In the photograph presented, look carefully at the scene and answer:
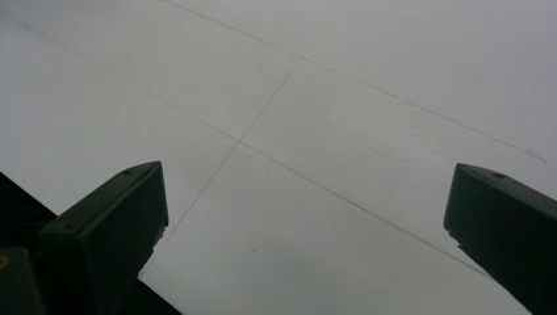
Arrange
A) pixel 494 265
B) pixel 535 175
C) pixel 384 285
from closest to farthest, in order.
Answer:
pixel 494 265 < pixel 384 285 < pixel 535 175

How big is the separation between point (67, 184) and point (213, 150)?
0.10 metres

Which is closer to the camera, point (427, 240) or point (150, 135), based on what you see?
point (427, 240)

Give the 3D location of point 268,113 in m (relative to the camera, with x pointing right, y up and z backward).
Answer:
(-0.007, 0.034, -0.217)

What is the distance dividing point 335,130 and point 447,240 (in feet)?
0.33

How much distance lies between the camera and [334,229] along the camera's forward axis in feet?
0.59

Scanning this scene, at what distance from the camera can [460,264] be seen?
0.546 feet

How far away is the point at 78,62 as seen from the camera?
249 mm

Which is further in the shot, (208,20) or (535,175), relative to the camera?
(208,20)

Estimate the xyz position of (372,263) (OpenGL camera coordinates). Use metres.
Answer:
(0.057, -0.063, -0.169)

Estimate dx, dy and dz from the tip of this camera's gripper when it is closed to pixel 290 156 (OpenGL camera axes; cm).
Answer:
(0.1, 0.9, -8.8)

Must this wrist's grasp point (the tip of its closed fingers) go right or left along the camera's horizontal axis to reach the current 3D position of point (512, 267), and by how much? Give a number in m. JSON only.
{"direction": "right", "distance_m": 0.052}

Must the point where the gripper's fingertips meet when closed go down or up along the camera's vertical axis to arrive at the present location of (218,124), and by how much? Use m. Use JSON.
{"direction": "up", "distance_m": 0.034}

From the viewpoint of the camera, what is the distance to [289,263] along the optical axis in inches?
6.76

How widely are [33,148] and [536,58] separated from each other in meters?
0.40

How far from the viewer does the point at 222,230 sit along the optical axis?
18.2cm

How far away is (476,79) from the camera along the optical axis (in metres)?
0.22

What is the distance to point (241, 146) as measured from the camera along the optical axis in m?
0.21

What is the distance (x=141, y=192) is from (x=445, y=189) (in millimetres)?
183

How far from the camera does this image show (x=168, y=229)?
7.23 inches

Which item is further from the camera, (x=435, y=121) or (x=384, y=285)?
(x=435, y=121)

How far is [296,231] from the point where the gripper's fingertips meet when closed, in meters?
0.08

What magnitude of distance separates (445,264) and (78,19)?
0.37m

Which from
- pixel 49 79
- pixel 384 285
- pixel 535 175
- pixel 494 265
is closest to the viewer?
pixel 494 265

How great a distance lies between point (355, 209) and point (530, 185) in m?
0.12

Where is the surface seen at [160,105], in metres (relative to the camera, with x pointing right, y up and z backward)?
(-0.092, 0.042, -0.225)

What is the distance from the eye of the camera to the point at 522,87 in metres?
0.21
